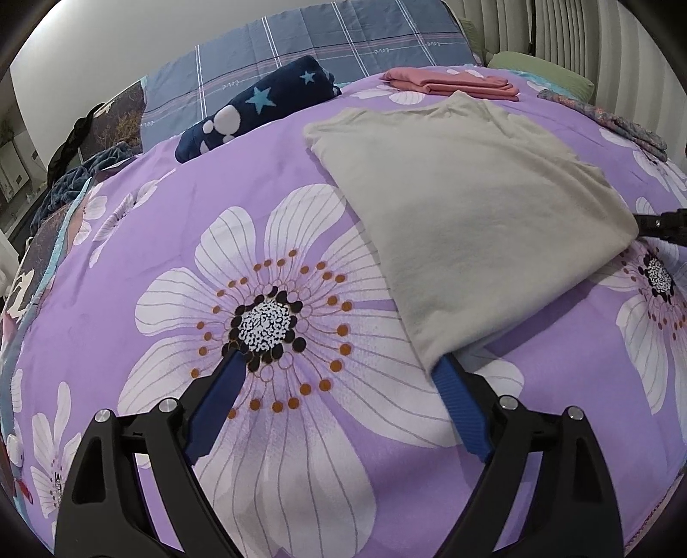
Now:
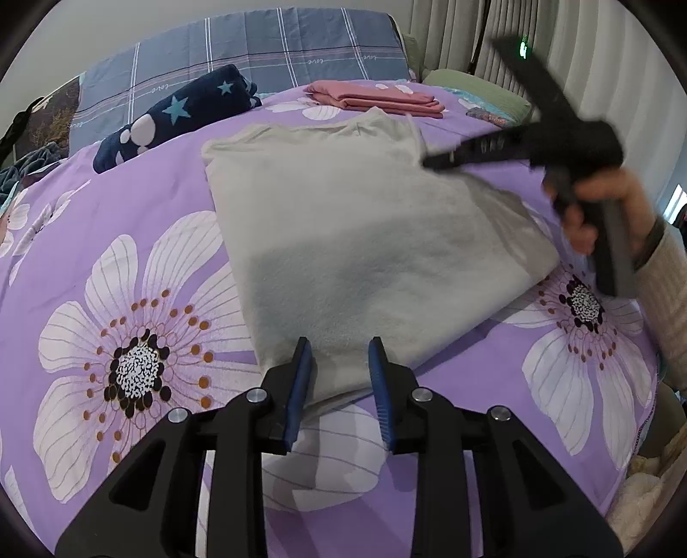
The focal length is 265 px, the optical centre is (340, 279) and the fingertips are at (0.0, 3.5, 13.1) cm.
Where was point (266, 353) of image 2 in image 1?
[402, 301]
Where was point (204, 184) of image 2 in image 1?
[310, 162]
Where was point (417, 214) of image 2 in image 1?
[519, 182]
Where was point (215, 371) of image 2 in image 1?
[354, 319]
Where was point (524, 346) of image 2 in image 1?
[616, 305]
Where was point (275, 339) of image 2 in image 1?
[409, 289]
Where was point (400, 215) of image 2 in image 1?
[503, 183]
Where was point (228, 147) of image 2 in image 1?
[329, 128]
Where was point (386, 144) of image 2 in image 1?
[479, 124]
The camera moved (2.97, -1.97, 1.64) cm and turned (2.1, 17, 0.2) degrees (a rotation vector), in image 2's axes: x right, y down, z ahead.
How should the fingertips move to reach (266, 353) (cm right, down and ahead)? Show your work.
Same point in image 1: (402, 301)
Lens distortion: too large to triangulate
Estimated depth ~ 11.4 cm
Right of the camera ~ -3.4 cm
Down from the camera ~ 3.4 cm
Offset = (right, down, depth) - fingertips = (-3.4, 3.4, 11.4) - (0.0, 3.5, 13.1) = (-3.4, -0.1, -1.7) cm
Between the fingers? maybe
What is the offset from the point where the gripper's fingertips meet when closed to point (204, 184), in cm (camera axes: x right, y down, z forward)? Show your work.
Same point in image 1: (310, 162)
Lens distortion: too large to triangulate
Estimated depth ~ 21.3 cm
Right of the camera ~ -12.8 cm
Down from the camera ~ -8.9 cm
Offset = (right, down, depth) - fingertips = (-12.8, -8.9, 21.3) - (0.0, 3.5, 13.1) = (-12.8, -12.4, 8.2) cm
Between the fingers? no
